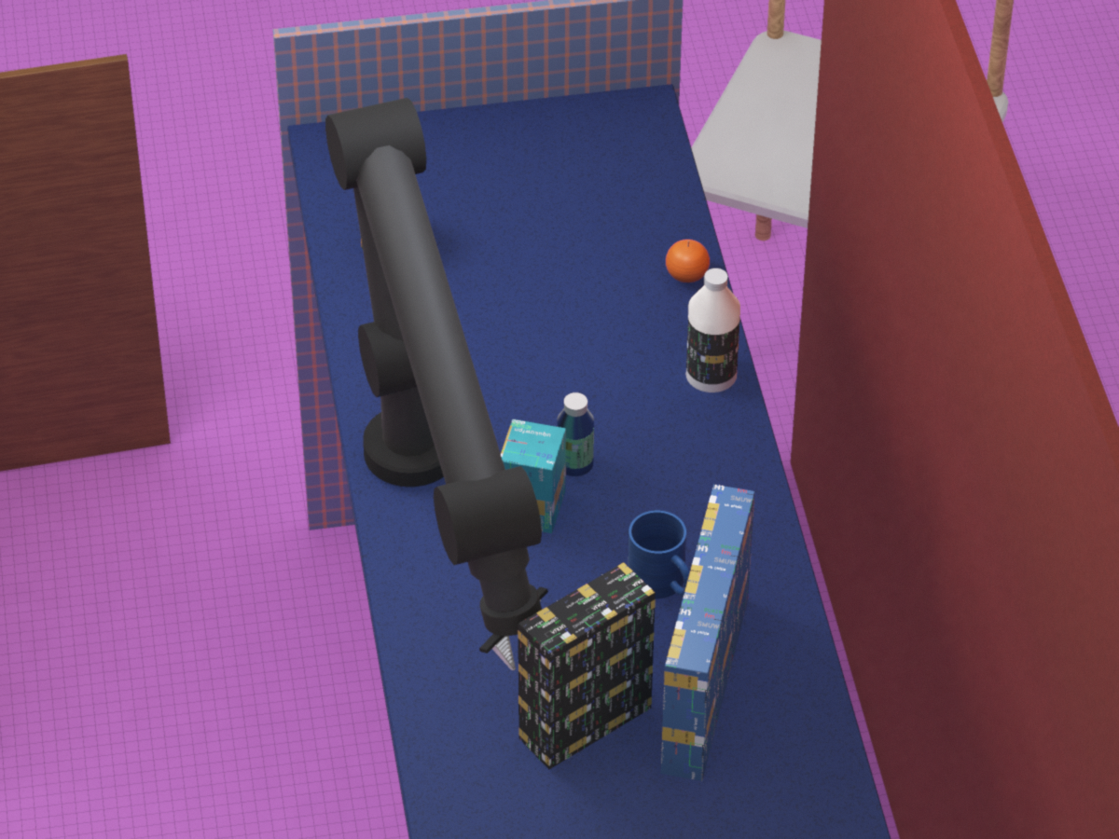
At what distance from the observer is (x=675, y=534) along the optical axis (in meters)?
4.504

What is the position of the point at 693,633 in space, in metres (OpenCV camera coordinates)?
(0.158, 0.253, 4.196)

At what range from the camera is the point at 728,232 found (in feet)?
20.478

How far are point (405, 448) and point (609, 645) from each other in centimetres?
52.1

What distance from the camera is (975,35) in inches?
260.33

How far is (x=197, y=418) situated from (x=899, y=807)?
140.1 centimetres

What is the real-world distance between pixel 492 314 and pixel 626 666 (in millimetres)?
745

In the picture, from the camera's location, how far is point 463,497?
13.517 ft

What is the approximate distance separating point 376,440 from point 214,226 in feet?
5.525

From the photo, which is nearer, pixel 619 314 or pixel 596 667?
pixel 596 667

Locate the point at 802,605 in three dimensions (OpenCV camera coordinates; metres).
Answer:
(0.307, 0.235, 4.497)

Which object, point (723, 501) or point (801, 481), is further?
point (801, 481)

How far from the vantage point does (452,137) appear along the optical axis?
5108 millimetres

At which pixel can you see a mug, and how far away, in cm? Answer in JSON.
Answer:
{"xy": [659, 552], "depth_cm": 444.2}

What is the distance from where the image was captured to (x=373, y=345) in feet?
14.715

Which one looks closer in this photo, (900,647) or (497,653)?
(497,653)

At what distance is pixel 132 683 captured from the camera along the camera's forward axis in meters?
5.530

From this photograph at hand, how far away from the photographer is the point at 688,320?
4.699 m

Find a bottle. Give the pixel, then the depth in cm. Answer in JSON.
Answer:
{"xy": [712, 335], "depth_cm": 467.8}
